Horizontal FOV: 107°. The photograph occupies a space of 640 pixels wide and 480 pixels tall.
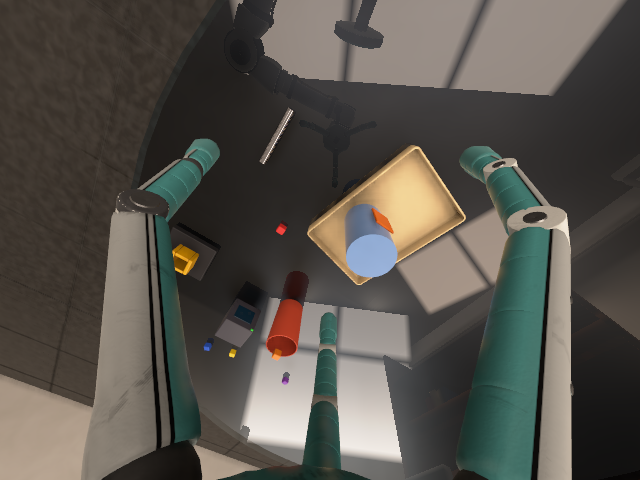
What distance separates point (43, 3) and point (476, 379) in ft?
5.436

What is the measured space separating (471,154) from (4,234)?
2.352 metres

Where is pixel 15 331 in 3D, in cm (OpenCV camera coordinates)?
(-236.6, 71.1, 185.7)

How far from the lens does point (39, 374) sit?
6.970 ft

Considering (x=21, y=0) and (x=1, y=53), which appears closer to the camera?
(x=21, y=0)

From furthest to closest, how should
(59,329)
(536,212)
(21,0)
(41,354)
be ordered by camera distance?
(41,354)
(59,329)
(21,0)
(536,212)

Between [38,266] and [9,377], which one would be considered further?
[9,377]

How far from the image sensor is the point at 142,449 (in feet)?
0.122

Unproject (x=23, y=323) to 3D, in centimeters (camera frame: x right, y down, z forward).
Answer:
(-223.9, 63.1, 180.5)

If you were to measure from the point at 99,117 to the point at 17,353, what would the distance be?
232.8 cm

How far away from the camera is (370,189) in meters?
0.396

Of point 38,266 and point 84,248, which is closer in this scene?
point 84,248

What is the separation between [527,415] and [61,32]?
64.02 inches

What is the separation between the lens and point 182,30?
914 millimetres

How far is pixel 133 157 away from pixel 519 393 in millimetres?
1518

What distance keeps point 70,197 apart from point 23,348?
1.699m

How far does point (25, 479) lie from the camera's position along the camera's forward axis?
186.5cm

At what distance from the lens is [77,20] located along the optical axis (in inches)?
36.27

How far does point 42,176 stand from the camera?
1.234m

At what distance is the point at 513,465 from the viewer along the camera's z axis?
0.119 feet

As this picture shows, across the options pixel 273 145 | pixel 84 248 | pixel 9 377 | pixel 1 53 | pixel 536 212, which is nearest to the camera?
pixel 536 212

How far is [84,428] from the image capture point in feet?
7.276

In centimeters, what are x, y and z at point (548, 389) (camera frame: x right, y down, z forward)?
(4.0, 2.6, 4.2)
